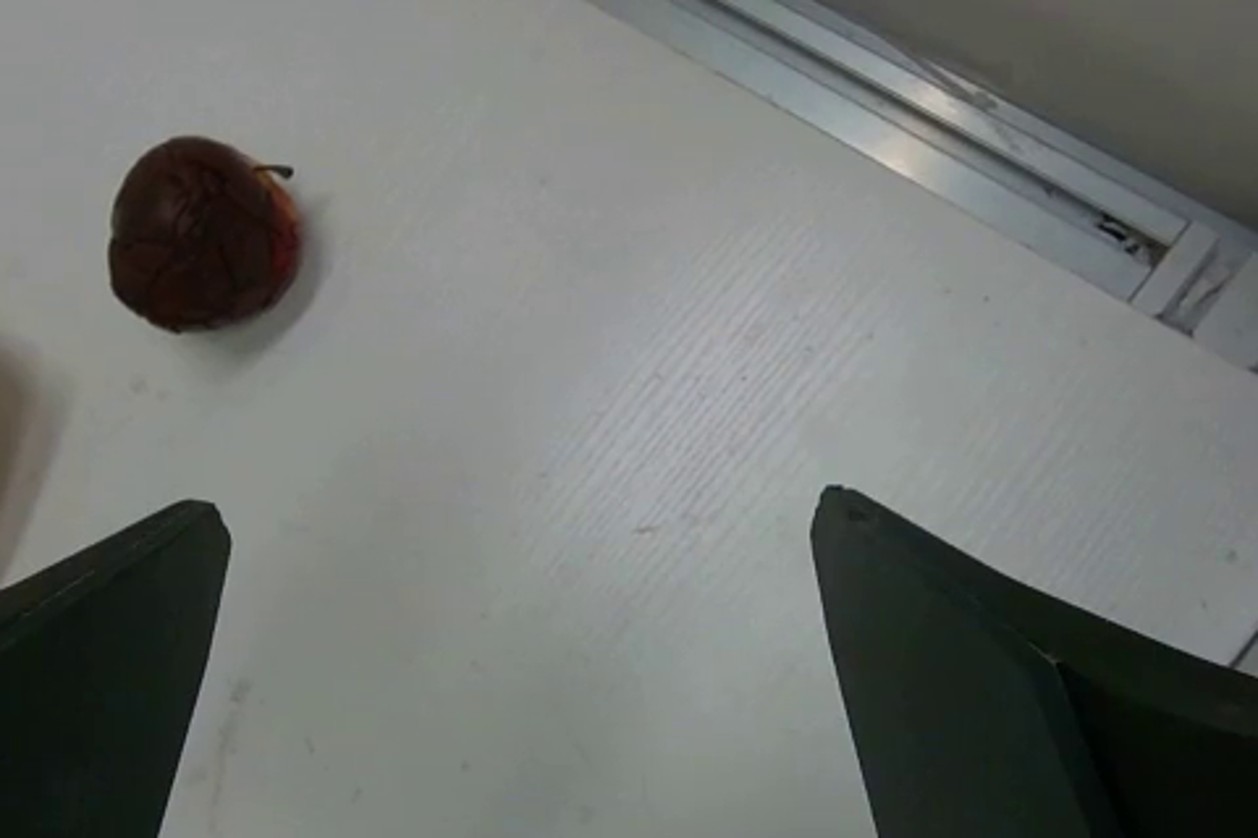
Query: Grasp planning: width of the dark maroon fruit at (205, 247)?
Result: 2.6 inches
